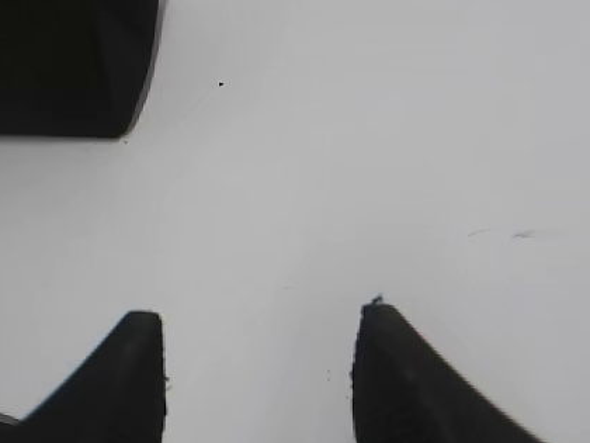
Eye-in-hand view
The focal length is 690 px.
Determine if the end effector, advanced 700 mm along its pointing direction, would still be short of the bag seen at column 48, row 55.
no
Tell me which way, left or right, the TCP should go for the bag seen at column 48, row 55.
My answer: left.
